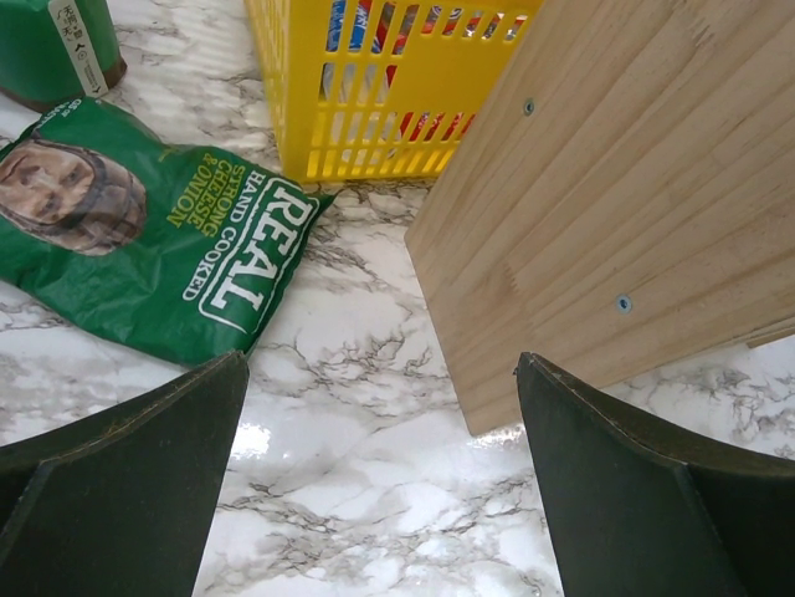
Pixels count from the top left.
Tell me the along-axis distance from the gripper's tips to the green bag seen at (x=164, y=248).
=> 188 millimeters
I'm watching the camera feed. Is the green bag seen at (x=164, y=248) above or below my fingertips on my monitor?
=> Above
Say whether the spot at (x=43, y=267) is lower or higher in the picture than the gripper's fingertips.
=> Higher
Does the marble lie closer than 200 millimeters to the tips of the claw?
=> Nope
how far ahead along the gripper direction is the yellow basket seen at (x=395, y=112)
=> 288 millimeters
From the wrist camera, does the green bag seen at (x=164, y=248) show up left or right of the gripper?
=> Left
